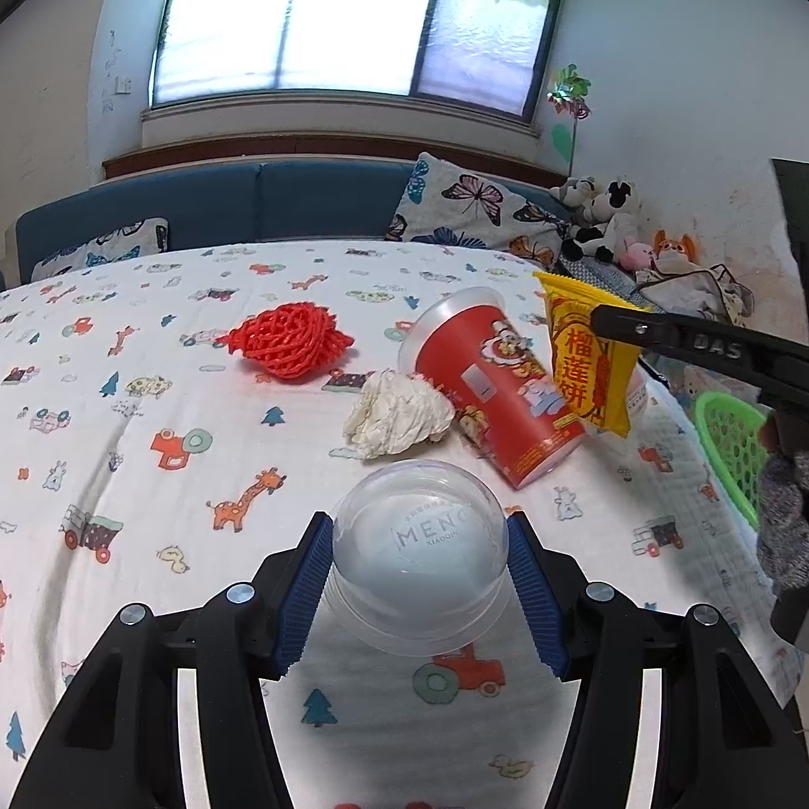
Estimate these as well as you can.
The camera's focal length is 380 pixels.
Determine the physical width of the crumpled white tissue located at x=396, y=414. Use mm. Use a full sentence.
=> The physical width of the crumpled white tissue located at x=396, y=414 comes out to 63 mm.
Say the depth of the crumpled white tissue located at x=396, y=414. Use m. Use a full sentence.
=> Seen from the camera, the crumpled white tissue located at x=396, y=414 lies at a depth of 0.21 m.
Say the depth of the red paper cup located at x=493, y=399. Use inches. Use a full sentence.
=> The camera sees the red paper cup located at x=493, y=399 at a depth of 9 in.
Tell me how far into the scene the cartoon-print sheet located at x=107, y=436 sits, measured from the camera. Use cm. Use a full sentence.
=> The distance between the lens and the cartoon-print sheet located at x=107, y=436 is 21 cm.
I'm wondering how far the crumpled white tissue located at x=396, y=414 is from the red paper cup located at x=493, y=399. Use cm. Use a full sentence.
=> The distance separating the red paper cup located at x=493, y=399 and the crumpled white tissue located at x=396, y=414 is roughly 6 cm.
